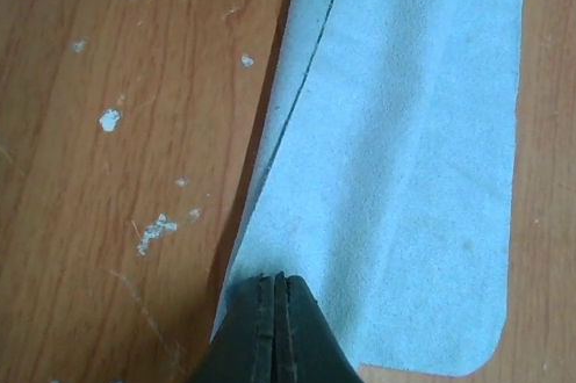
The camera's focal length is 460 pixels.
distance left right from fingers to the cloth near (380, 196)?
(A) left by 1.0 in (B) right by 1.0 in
(B)

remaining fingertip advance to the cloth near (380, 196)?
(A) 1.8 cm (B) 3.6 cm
(A)

